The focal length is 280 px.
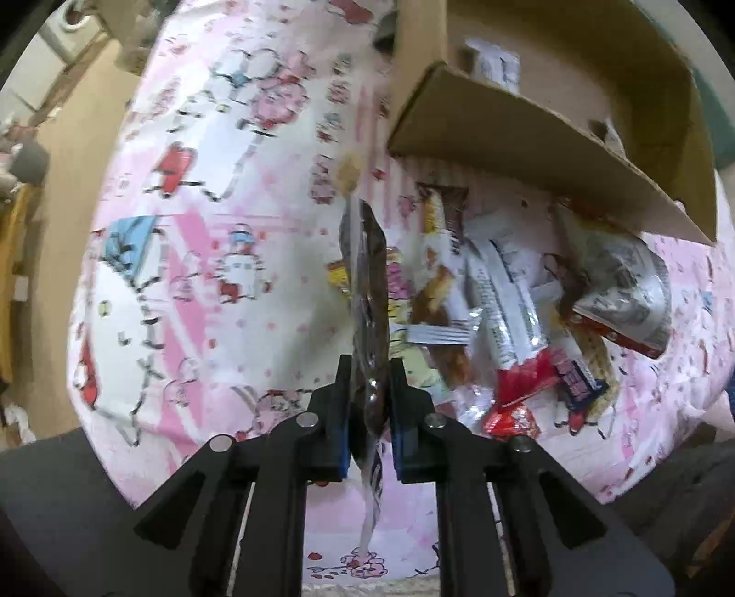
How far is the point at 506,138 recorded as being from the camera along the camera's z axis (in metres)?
0.095

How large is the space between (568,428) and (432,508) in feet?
0.351

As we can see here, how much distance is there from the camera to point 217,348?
0.125 meters

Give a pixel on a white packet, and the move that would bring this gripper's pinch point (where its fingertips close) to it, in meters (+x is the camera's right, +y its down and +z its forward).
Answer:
(494, 66), offset (0.084, -0.188, -0.001)

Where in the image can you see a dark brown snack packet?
(367, 294)

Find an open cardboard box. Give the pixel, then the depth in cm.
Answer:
(528,137), 8.7 cm

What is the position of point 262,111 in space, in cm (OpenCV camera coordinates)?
(-6.6, -11.3, 13.9)

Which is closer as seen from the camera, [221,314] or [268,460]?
[268,460]

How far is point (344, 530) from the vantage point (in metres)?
0.116

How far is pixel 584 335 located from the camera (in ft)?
0.474

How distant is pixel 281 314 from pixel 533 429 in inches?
6.08

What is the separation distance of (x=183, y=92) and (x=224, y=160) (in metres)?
0.098

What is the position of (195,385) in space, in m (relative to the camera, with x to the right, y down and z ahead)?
(-0.090, 0.047, 0.121)

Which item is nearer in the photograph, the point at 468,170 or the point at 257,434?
the point at 257,434

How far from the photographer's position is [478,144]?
4.44 inches

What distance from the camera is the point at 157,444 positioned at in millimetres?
110

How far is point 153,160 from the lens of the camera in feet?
0.425

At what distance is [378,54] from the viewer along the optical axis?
0.510 feet

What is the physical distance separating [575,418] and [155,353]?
10.46 inches

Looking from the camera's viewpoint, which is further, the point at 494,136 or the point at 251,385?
the point at 251,385
